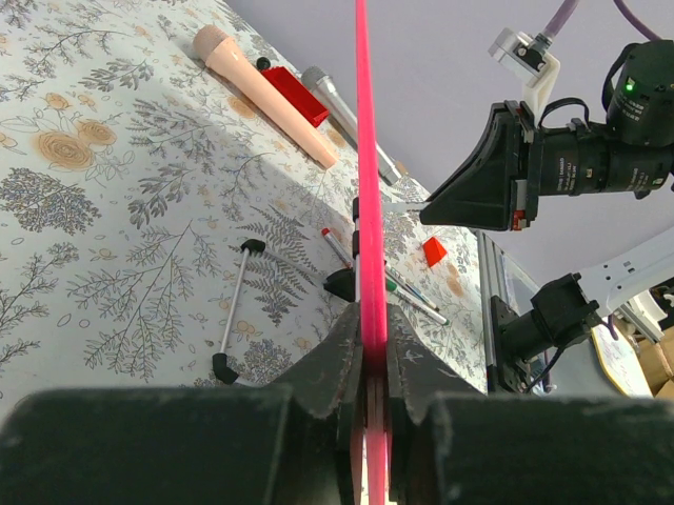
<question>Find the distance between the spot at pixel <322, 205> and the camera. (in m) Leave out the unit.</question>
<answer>0.588</answer>
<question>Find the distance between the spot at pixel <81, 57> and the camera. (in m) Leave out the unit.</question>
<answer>0.465</answer>
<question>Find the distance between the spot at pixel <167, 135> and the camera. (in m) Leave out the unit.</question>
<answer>0.478</answer>
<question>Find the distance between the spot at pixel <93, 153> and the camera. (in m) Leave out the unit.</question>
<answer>0.402</answer>
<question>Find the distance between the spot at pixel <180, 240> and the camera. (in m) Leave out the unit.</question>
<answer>0.404</answer>
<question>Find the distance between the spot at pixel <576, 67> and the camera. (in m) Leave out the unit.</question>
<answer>0.731</answer>
